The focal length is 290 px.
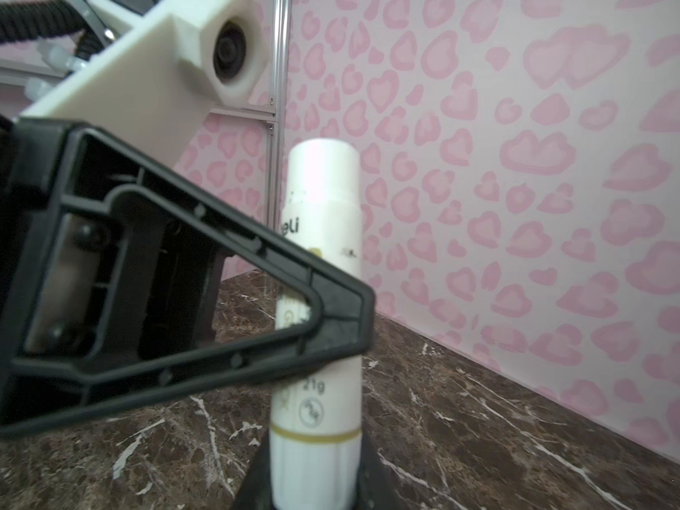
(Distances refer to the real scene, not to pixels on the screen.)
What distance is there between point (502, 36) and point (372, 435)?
2.069ft

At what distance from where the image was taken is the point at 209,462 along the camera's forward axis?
329 mm

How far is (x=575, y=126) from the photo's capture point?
1.578ft

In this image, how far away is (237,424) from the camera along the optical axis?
0.379m

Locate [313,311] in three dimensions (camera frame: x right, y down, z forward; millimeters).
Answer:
(-7, 13, 67)

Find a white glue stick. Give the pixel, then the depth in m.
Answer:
(321, 211), 0.079 m

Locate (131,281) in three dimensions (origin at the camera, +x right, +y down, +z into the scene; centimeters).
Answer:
(-5.3, 0.6, 6.7)

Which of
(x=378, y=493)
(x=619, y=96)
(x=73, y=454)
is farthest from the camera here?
(x=619, y=96)

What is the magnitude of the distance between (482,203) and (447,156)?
0.356 ft

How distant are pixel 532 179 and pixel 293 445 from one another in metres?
0.586

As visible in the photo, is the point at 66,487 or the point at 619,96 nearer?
the point at 66,487

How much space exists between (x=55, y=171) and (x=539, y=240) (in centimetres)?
62.0

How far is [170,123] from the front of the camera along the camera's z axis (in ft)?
0.357

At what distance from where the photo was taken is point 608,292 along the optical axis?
49.3cm

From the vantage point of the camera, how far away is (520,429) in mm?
459

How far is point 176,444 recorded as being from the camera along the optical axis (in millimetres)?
338

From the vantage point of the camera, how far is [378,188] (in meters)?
0.677

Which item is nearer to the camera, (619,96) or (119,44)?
(119,44)
